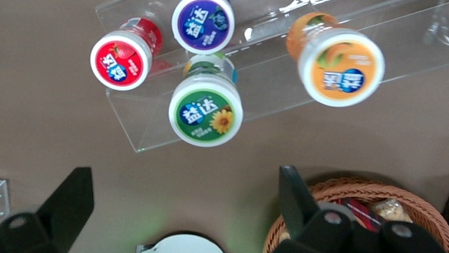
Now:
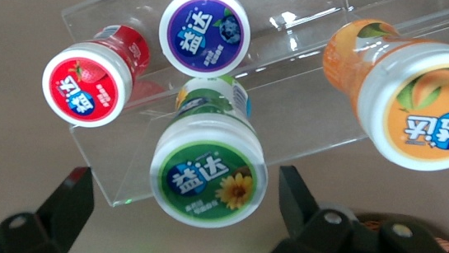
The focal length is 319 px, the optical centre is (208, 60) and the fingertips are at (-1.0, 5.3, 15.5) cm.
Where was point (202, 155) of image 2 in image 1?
[201, 98]
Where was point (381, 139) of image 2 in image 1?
[310, 87]
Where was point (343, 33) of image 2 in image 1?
[299, 22]
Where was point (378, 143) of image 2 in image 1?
[308, 89]
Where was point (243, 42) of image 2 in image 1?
[229, 29]
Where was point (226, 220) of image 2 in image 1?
[217, 141]
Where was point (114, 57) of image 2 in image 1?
[139, 40]
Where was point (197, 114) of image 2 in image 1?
[197, 74]
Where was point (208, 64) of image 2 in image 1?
[206, 44]
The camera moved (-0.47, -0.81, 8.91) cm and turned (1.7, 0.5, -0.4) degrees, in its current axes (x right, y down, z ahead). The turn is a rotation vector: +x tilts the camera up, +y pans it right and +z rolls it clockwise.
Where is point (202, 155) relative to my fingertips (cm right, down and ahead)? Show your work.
In image 1: (201, 98)
Lens distortion: small
Without the rotation = (201, 98) rotated by (-1.7, -0.5, 0.4) degrees = (198, 108)
Parallax in y = 108 - 155 = -47 px
Pixels from centre = 108 - 60 = 48 px
Depth = (focal length * move down - pixels from centre * move ahead) / parallax = (319 * (-0.81) - 48 * 8.91) / (-47) = (-258.39 - 427.68) / (-47) = -686.07 / (-47) = 14.6 cm
Right of the camera = (x - centre x) * depth / focal length = (202 - 208) * 14.6 / 319 = -0.3 cm
Down from the camera = (y - centre y) * depth / focal length = (155 - 60) * 14.6 / 319 = 4.3 cm
From the fingertips = (right, down, depth) - fingertips = (-0.3, 4.3, 14.6) - (-1.0, 5.3, 15.5) = (0.7, -1.0, -0.9) cm
Between the fingers? maybe
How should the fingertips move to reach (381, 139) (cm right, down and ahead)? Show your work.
In image 1: (310, 87)
Lens distortion: small
Without the rotation = (310, 87) rotated by (-1.7, -0.5, 0.4) degrees = (307, 97)
Parallax in x = 307 - 381 = -74 px
Pixels from centre = 307 - 208 = 99 px
Depth = (focal length * move right - pixels from centre * move ahead) / parallax = (319 * (-0.47) - 99 * 8.91) / (-74) = (-149.93 - 882.09) / (-74) = -1032.02 / (-74) = 13.9 cm
Right of the camera = (x - centre x) * depth / focal length = (381 - 208) * 13.9 / 319 = 7.5 cm
Down from the camera = (y - centre y) * depth / focal length = (139 - 60) * 13.9 / 319 = 3.4 cm
From the fingertips = (right, down, depth) - fingertips = (7.5, 3.4, 13.9) - (-1.0, 5.3, 15.5) = (8.5, -1.9, -1.6) cm
Between the fingers? no
